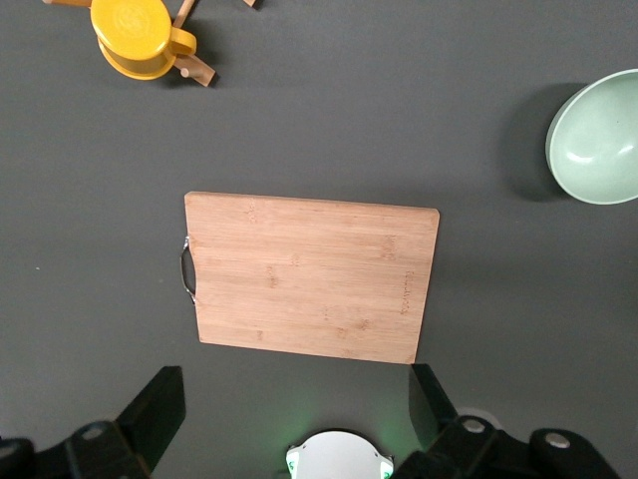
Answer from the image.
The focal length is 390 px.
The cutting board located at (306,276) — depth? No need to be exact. 53 cm.
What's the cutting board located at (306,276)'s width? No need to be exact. 32 cm.
